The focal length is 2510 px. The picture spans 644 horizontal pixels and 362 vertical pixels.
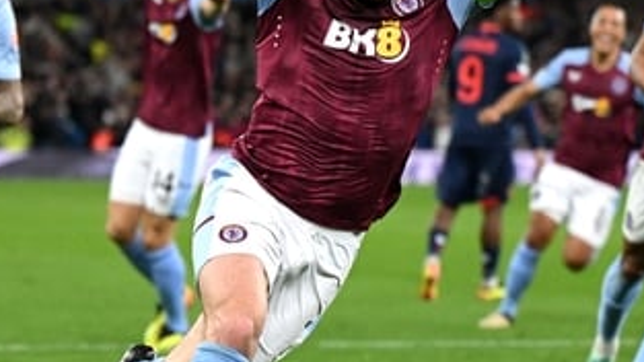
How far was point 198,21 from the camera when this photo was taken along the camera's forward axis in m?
16.6

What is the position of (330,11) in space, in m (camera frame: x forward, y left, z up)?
(8.50, -0.03, 0.57)

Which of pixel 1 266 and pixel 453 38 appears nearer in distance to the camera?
pixel 453 38

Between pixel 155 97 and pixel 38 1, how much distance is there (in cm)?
3619

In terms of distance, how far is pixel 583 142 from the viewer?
1907 cm

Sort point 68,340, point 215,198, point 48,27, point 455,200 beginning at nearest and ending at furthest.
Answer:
1. point 215,198
2. point 68,340
3. point 455,200
4. point 48,27

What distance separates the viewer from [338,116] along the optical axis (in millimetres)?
8485

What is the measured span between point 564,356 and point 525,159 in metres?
27.2

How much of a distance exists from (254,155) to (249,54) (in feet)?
143

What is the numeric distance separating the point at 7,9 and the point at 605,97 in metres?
7.81

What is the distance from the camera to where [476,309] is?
777 inches

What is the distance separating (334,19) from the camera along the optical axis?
27.9ft

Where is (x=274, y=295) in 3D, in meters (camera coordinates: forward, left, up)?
(8.52, 0.16, -0.39)

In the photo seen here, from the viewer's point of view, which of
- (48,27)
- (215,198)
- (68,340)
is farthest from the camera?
(48,27)

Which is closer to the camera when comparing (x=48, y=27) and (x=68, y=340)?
(x=68, y=340)

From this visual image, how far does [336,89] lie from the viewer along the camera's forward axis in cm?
849

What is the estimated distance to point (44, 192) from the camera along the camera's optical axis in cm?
3942

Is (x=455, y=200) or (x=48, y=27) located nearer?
(x=455, y=200)

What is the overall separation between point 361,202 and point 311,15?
0.66m

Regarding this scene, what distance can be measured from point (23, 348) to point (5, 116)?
13.9ft

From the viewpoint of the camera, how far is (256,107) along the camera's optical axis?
28.4ft

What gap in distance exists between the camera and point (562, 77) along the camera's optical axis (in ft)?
63.4

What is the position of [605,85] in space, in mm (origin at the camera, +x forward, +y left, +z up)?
(19231, -2174, 732)
